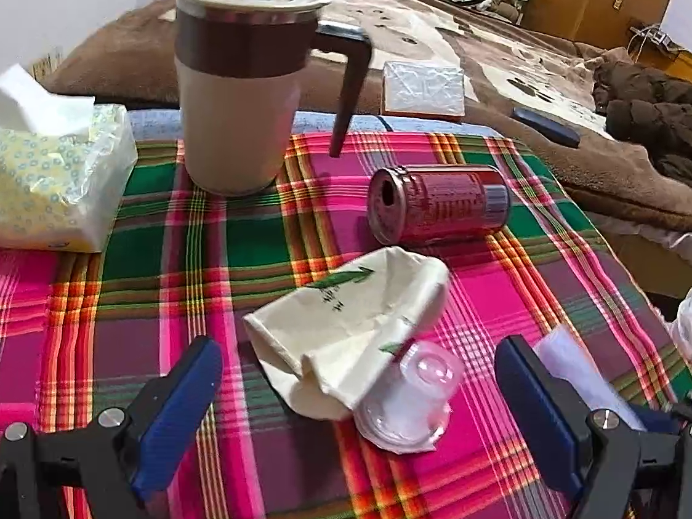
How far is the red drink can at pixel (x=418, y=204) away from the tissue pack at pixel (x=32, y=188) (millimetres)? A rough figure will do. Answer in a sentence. The distance separating the red drink can at pixel (x=418, y=204) and the tissue pack at pixel (x=32, y=188) is roughly 217 mm.
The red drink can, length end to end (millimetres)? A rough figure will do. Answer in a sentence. The actual length of the red drink can is close to 95 mm.
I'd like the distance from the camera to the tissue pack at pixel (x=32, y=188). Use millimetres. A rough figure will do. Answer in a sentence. The distance from the camera to the tissue pack at pixel (x=32, y=188) is 145 mm.
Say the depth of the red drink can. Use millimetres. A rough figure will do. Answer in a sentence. From the look of it, the red drink can is 211 mm from the camera.
